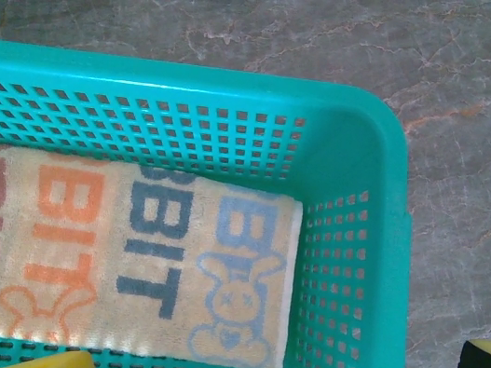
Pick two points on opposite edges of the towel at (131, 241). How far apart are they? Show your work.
Actual size ≈ 12.3 cm
Edges: (117, 348), (141, 165)
Size in the image = √((141 - 117)² + (348 - 165)²) = 185 px
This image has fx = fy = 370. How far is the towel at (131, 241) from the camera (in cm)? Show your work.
Depth = focal length × actual size / size in the image = 370 × 12.3 / 185 = 24.6 cm
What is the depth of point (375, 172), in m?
0.190
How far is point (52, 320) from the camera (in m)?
0.235
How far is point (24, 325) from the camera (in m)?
0.233
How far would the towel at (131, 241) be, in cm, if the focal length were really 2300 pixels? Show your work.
Depth = focal length × actual size / size in the image = 2300 × 12.3 / 185 = 152.9 cm
